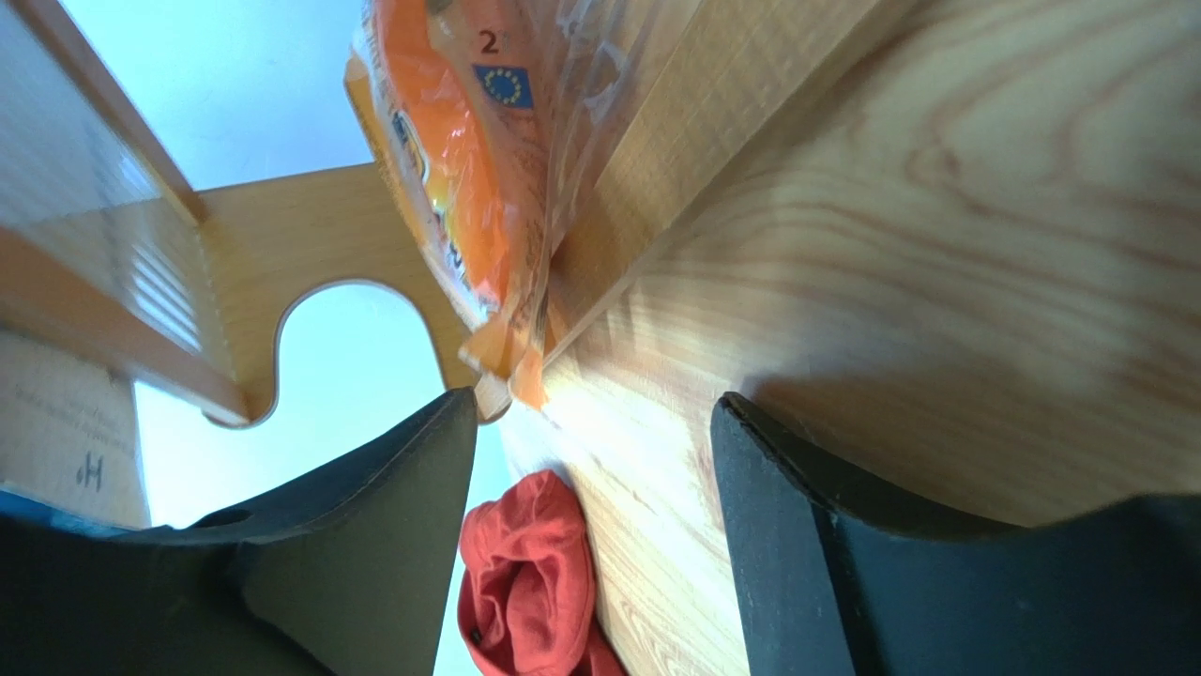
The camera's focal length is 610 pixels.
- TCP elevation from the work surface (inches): 1.3
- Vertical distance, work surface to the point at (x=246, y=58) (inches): 4.1
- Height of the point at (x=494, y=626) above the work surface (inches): 2.1
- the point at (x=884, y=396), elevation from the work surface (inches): 0.0
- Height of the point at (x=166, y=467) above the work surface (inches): 9.5
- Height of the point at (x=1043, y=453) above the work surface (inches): 0.0
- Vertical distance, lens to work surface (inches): 3.2
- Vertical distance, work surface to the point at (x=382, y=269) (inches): 2.3
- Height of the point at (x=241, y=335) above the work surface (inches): 5.8
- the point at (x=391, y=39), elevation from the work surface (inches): 2.2
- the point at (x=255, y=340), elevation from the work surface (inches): 5.5
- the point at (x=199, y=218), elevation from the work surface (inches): 6.0
